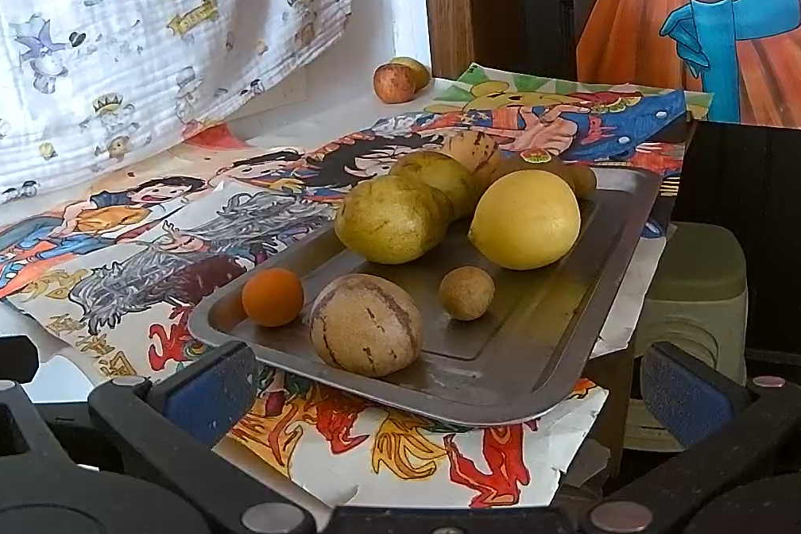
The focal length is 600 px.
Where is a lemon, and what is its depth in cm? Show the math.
Pixel: (524, 218)
Edge pixels: (479, 199), (581, 228)
Apparent size = √((581 - 479)² + (228 - 199)²) = 106 px
Actual size ≈ 5.8 cm
Depth = focal length × actual size / apparent size = 600 × 5.8 / 106 = 32.8 cm
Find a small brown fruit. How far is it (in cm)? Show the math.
Pixel: (466, 292)
Edge pixels: (438, 294), (494, 294)
Apparent size = 494 - 438 = 56 px
Actual size ≈ 2.8 cm
Depth = focal length × actual size / apparent size = 600 × 2.8 / 56 = 30.0 cm
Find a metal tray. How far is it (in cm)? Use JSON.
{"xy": [522, 372], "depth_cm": 24.7}
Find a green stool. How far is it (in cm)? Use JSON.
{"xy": [697, 292], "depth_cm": 80.0}
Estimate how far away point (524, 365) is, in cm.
25.2
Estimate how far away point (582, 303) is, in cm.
29.5
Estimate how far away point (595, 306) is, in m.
0.266
